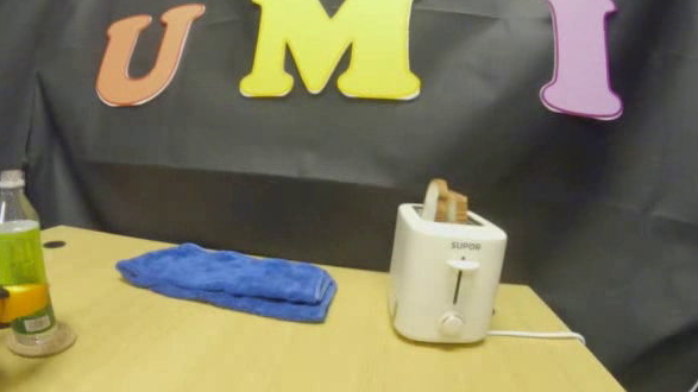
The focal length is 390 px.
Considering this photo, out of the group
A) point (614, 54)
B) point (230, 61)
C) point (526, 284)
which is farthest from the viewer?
point (230, 61)

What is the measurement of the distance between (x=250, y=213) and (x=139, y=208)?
306mm

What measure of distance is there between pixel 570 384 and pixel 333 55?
28.29 inches

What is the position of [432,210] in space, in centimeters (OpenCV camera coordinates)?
(12.2, 2.3, 54.5)

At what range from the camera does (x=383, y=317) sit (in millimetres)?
531

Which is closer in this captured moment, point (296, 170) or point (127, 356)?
point (127, 356)

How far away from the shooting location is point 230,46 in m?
0.742

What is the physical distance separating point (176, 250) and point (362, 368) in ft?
1.506

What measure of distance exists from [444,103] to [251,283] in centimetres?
47.4

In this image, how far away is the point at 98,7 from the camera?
0.807 metres

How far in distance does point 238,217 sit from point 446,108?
0.475 m

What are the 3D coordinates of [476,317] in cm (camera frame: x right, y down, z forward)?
(16.4, 17.2, 43.9)

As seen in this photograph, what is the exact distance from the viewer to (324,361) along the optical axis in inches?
15.54

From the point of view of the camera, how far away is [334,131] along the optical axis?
703mm

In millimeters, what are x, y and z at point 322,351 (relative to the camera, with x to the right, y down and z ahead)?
(-31, 210, 419)

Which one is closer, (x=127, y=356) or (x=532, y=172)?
(x=127, y=356)

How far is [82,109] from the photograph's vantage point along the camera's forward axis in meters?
0.824

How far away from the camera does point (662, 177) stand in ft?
1.740

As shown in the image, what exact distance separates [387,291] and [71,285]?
0.556m

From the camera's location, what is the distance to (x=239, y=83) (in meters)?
0.740

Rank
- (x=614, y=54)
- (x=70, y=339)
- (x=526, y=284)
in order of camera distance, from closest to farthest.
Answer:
(x=70, y=339) → (x=614, y=54) → (x=526, y=284)

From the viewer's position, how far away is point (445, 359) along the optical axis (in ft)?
1.350

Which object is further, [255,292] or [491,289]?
[255,292]
